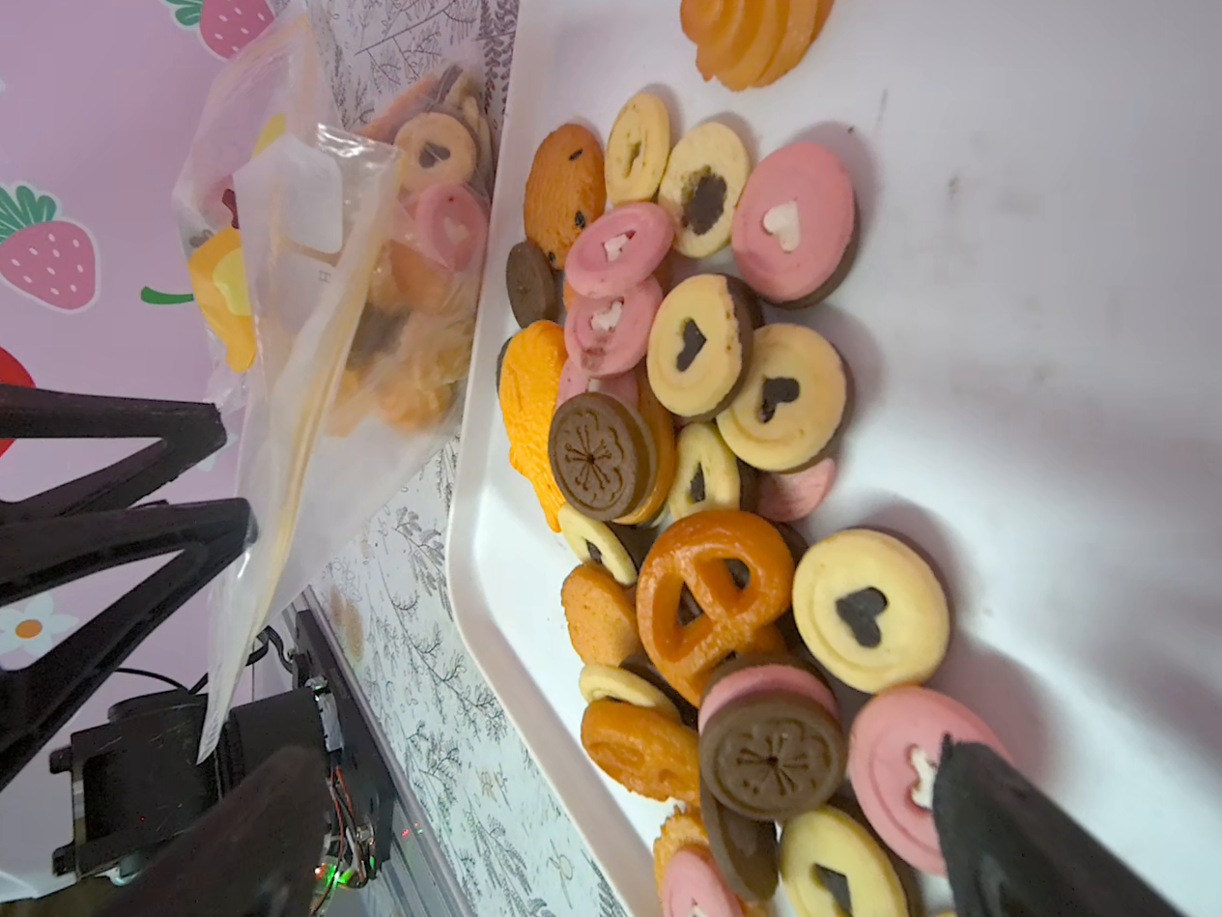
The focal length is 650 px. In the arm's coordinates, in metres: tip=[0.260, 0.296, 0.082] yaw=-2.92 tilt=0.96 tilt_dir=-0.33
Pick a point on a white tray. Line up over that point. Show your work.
White tray: at (1183, 91)
Spot straight below the gripper: (852, 685)
Error right in the picture ≈ 0.050 m
Error up in the picture ≈ 0.096 m
Picture right, in the arm's axes = (cos(yaw), sin(yaw)) = (cos(-2.92), sin(-2.92)) = (-0.976, -0.220)
Picture up, in the arm's axes = (-sin(yaw), cos(yaw)) = (0.220, -0.976)
Move = error right · picture right + error up · picture up = 0.050 · (-0.976, -0.220) + 0.096 · (0.220, -0.976) = (-0.028, -0.105) m
Target = tip + move = (0.260, 0.296) + (-0.028, -0.105) = (0.232, 0.191) m
Length of the move = √((-0.028)² + (-0.105)²) = 0.109 m
Lined up already (within 0.02 m)? 0.109 ≥ 0.02, so no
